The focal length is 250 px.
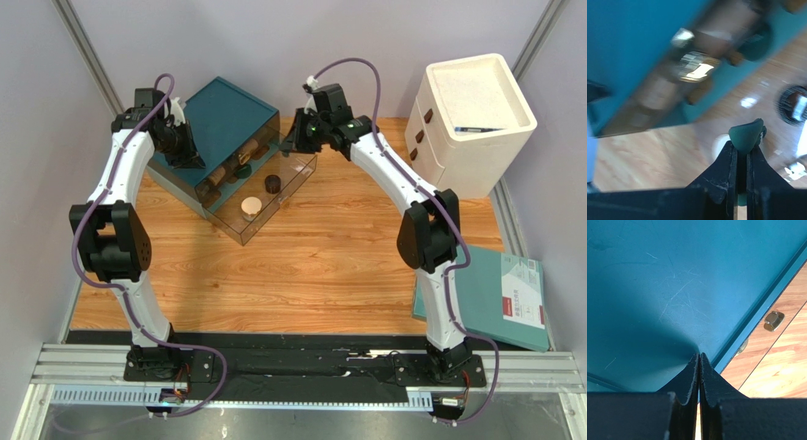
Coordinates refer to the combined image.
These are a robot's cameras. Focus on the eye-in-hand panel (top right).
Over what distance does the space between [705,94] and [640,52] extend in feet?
0.546

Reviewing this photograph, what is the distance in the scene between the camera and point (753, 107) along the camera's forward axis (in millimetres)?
352

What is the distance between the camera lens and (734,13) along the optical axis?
0.215 metres

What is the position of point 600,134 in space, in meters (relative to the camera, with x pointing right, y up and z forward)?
(-0.115, -0.031, 0.331)

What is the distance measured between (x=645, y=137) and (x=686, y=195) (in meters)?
0.525

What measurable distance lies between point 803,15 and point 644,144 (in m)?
0.399

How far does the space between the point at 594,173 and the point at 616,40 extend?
0.532 metres

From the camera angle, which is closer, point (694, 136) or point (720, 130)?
point (720, 130)

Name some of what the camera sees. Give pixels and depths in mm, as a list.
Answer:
- jar (797, 104): 269 mm

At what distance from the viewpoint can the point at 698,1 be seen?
20.0 centimetres

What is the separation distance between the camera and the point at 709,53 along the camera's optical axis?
0.257 meters

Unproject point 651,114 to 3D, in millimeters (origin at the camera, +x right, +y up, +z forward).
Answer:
(-57, -6, 340)

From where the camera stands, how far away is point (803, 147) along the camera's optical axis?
300 millimetres

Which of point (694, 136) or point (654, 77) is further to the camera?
point (694, 136)

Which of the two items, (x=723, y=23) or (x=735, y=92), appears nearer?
(x=723, y=23)

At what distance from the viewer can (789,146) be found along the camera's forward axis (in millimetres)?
314

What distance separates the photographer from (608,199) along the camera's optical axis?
0.119 feet

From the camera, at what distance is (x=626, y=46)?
279 millimetres
